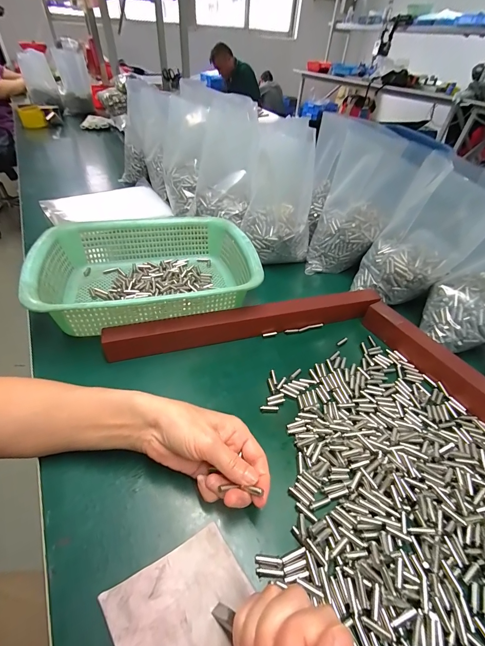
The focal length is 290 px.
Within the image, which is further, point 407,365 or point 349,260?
point 349,260

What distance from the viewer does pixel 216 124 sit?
0.545 meters

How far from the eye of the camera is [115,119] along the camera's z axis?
1228 mm

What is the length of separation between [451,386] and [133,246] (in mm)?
611

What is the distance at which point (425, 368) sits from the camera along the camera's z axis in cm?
38.4

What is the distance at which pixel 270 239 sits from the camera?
0.508 m

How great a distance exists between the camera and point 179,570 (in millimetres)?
224

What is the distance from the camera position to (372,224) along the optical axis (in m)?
0.504

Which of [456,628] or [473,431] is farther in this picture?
[473,431]

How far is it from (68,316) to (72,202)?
0.453m

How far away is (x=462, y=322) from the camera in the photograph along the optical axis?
388 millimetres

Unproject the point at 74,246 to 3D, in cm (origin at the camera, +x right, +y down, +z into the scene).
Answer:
(-26.9, -12.3, 46.4)

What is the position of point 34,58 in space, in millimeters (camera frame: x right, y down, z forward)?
(-825, -1052, 1151)

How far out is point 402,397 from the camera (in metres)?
0.355

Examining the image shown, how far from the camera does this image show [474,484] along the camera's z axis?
279 mm

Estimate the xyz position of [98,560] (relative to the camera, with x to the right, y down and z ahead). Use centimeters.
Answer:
(-11.2, 18.4, 22.7)

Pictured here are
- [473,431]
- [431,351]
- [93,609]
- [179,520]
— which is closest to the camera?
[93,609]

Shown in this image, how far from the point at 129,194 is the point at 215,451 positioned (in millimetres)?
677

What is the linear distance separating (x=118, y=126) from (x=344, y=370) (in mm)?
1406

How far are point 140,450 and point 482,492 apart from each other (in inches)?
12.60

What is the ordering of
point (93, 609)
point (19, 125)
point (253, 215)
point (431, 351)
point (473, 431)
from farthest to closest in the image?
point (19, 125) → point (253, 215) → point (431, 351) → point (473, 431) → point (93, 609)

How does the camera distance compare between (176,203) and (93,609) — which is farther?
(176,203)

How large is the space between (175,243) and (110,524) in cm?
42.1
